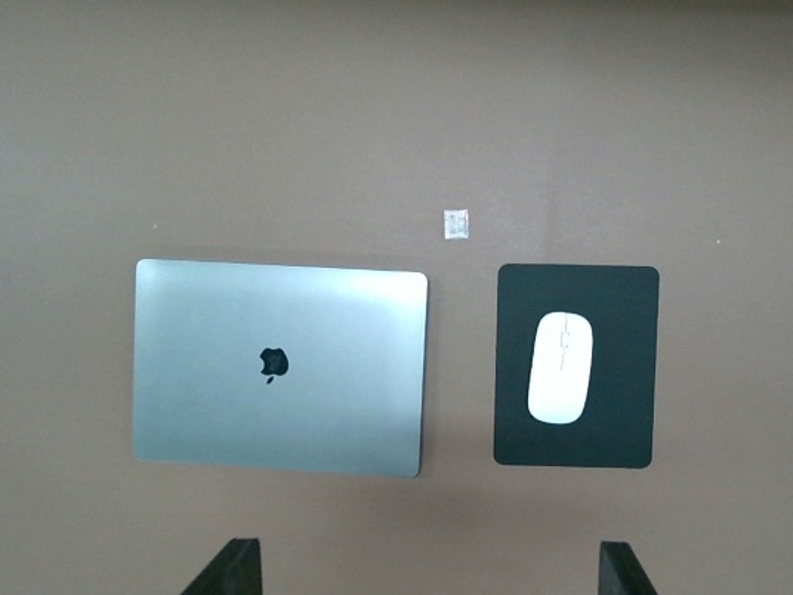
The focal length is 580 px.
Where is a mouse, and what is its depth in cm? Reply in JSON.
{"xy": [562, 369], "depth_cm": 58.8}
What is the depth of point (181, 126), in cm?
58.8
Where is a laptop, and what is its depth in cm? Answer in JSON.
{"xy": [280, 366], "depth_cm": 59.0}
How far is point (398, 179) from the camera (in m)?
0.583
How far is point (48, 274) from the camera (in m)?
0.604
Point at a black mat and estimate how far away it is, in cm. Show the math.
Pixel: (633, 434)
Edges: (574, 467), (579, 265)
Span in the image = √((579 - 574)² + (467 - 265)²) = 202 px
Actual span ≈ 20.7 cm
Depth = focal length × actual span / span in the image = 580 × 20.7 / 202 = 59.4 cm
